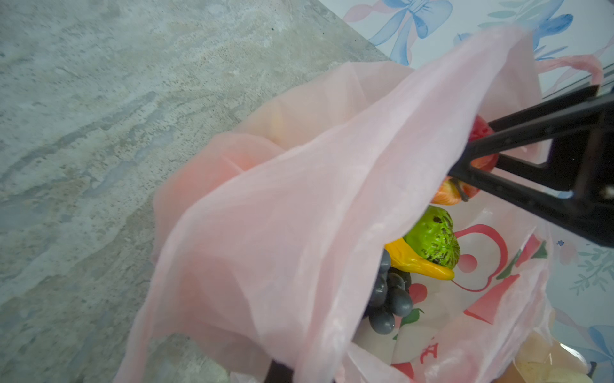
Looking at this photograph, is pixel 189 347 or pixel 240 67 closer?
pixel 189 347

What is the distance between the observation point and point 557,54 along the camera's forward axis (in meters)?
0.481

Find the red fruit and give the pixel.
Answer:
(480, 132)

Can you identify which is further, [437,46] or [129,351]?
[437,46]

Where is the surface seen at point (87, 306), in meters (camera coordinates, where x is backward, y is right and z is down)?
(-0.111, -0.111, 0.053)

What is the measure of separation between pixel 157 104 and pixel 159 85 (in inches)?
0.68

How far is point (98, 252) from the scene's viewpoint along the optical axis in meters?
0.119

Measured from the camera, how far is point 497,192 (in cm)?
11.1

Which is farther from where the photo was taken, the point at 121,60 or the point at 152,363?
the point at 121,60

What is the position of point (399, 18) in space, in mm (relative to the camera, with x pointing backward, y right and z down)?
(-403, 184, -313)

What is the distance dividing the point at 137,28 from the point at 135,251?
6.35 inches

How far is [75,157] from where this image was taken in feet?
0.410

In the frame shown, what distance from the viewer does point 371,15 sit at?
0.396 metres

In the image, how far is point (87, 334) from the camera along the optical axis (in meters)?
0.108

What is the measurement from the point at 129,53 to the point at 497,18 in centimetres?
60.4

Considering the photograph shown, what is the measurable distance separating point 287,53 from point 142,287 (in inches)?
10.24

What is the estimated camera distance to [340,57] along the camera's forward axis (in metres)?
0.325

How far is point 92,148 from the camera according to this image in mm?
131
